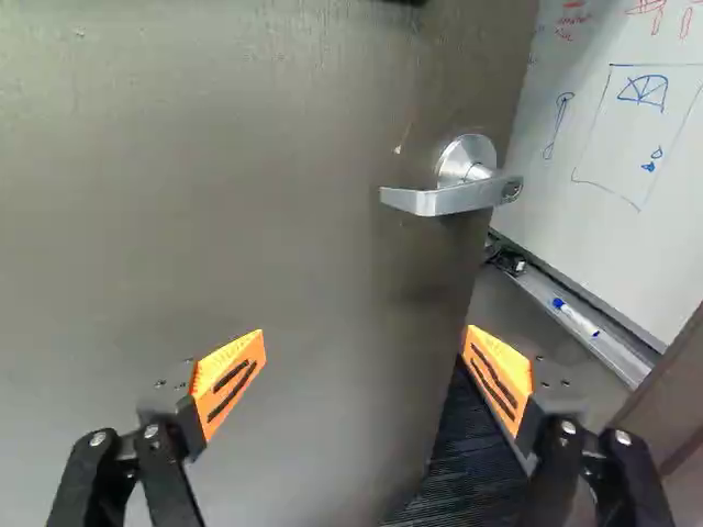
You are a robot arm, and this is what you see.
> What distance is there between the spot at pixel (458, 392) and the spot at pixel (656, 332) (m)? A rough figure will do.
0.85
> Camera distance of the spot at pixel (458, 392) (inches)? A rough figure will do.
47
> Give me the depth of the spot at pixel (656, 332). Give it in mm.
469
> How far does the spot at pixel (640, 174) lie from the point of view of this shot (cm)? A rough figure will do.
47
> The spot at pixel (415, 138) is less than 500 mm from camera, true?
Yes.
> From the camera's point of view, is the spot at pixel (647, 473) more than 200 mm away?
No.
